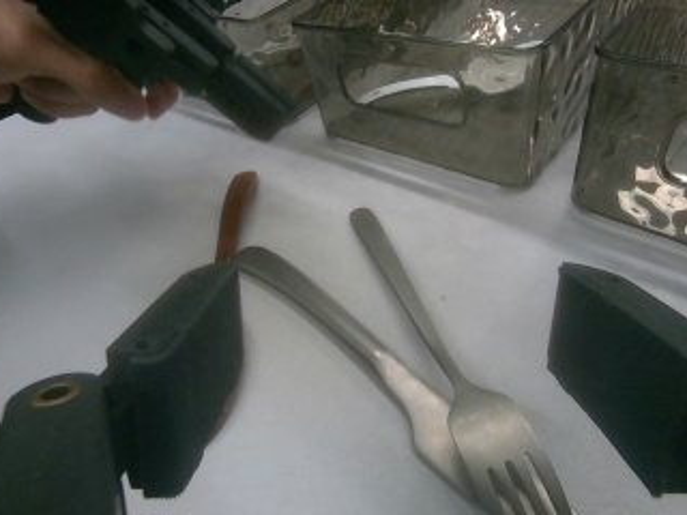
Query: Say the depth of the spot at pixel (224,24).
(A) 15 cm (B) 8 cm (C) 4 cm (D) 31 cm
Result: (D)
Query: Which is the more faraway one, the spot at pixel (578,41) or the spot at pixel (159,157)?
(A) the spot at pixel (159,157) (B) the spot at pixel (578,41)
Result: (A)
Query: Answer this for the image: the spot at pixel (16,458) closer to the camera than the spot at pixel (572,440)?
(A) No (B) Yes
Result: (B)
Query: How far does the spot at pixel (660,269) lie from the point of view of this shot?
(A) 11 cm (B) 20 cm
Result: (B)
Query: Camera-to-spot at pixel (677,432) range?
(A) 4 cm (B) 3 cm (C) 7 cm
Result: (C)
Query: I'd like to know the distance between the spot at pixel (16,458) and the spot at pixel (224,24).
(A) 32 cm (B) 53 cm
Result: (A)
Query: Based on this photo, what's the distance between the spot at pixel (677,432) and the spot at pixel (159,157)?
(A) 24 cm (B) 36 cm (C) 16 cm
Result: (B)
